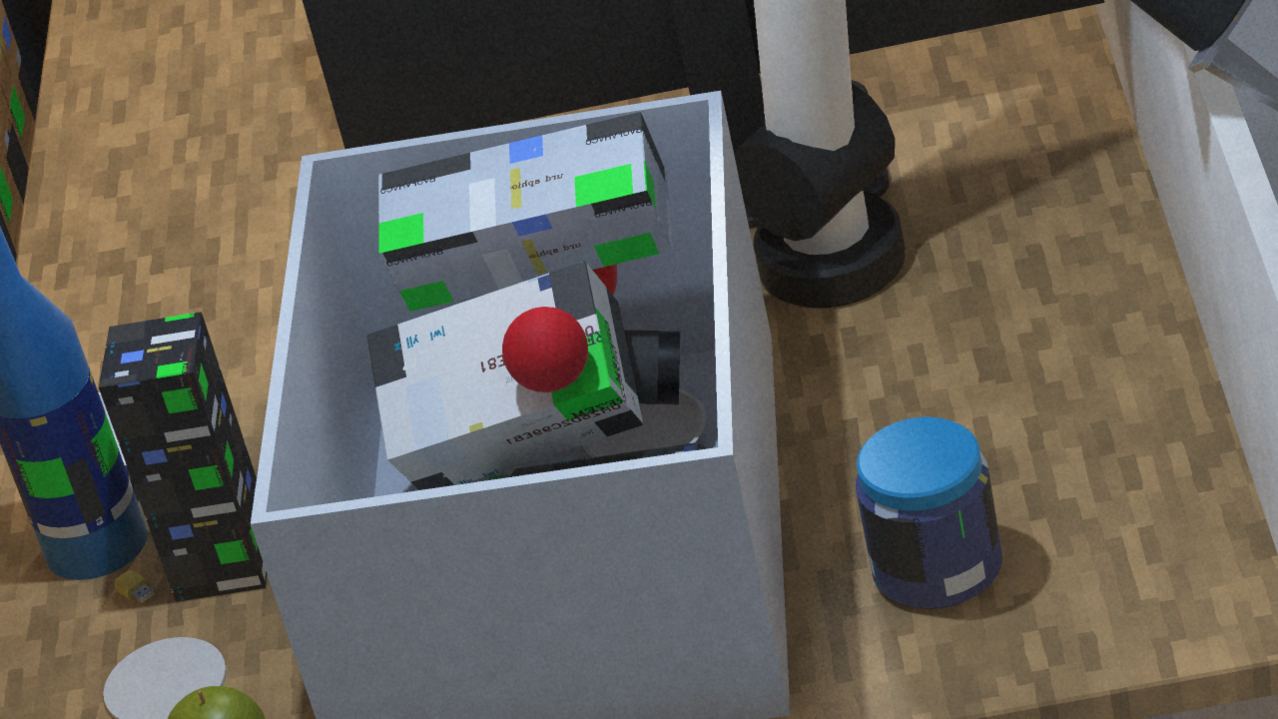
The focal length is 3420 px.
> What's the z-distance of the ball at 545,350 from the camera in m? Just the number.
2.22
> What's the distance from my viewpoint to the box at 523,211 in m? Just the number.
2.30
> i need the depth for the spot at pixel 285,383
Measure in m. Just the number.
2.21
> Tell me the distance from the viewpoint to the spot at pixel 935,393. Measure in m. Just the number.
2.42
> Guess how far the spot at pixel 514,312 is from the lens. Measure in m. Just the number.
2.30
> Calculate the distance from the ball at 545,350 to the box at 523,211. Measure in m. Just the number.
0.13
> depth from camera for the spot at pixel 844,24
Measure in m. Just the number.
2.41
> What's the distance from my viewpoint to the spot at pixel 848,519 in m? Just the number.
2.33
